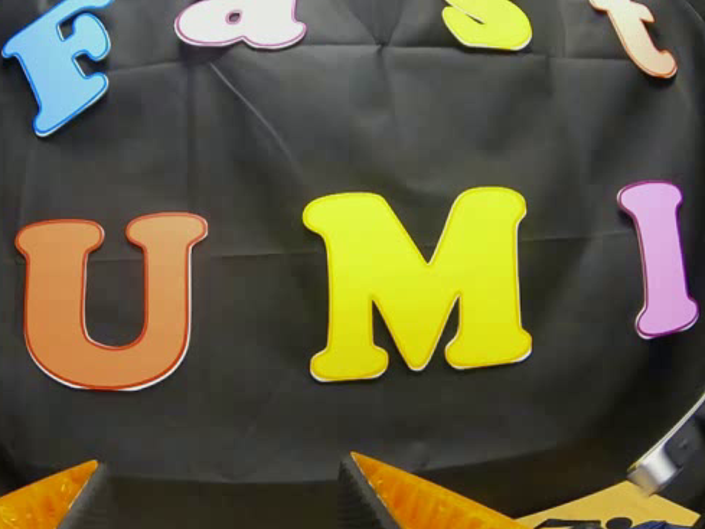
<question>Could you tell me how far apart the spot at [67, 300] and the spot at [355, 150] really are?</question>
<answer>46.7 centimeters</answer>
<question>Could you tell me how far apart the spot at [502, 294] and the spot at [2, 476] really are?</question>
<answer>80.9 centimeters</answer>
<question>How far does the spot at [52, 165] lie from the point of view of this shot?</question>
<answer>56.6 centimeters</answer>
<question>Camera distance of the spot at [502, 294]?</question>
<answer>61.6 centimeters</answer>
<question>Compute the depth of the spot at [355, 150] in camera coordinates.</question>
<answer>62.5 centimeters</answer>
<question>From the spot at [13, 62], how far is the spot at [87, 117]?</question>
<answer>25.6 centimeters</answer>
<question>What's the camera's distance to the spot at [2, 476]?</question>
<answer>47.3 centimeters</answer>
